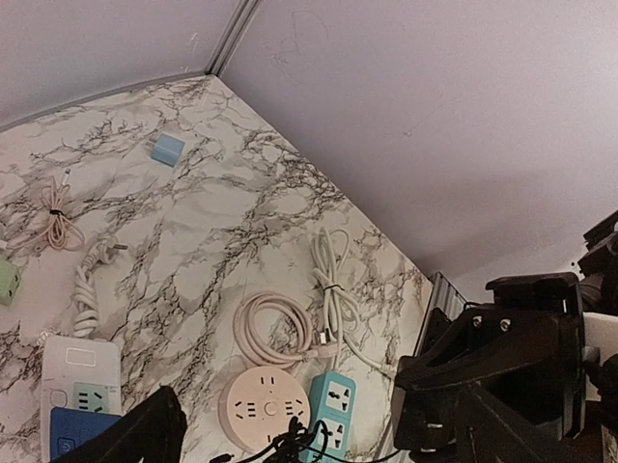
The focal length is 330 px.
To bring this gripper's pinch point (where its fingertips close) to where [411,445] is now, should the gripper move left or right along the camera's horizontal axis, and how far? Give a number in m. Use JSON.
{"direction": "right", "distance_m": 0.044}

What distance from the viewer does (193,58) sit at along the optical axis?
618mm

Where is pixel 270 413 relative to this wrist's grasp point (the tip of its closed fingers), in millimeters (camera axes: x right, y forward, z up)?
(-48, 220, -134)

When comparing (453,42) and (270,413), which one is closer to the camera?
(270,413)

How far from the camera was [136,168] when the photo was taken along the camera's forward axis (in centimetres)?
42.2

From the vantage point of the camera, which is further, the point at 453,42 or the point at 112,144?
the point at 453,42

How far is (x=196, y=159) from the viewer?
50.0cm

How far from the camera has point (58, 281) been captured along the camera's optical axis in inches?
11.05

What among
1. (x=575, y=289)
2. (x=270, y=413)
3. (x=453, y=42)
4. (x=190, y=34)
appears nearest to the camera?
(x=575, y=289)

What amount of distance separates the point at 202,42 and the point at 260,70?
0.150m

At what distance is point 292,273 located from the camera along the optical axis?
0.483 metres

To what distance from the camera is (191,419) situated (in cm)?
29.0

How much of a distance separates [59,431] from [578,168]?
2.633 feet

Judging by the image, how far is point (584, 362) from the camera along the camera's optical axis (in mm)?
131

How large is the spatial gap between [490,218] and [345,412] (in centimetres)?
48.3

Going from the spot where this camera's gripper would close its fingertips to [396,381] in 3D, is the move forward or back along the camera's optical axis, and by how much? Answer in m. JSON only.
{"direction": "forward", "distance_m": 0.040}

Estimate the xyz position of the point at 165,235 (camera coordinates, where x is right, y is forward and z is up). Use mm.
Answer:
(-195, 395, 3)

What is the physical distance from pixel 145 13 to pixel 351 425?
2.351 ft

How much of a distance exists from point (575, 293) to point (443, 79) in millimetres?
520

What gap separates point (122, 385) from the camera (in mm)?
268

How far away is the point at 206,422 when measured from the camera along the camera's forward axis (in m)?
0.295

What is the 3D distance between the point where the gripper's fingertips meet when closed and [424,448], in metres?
0.071

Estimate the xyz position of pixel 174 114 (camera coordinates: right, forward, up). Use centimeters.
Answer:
(-25.7, 52.9, 22.6)

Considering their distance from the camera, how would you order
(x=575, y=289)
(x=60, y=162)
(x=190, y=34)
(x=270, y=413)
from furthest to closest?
1. (x=190, y=34)
2. (x=60, y=162)
3. (x=270, y=413)
4. (x=575, y=289)

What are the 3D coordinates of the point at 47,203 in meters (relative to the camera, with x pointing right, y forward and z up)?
(-0.335, 0.313, 0.044)

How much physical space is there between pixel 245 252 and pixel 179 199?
4.88 inches

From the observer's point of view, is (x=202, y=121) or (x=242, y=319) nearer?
(x=242, y=319)
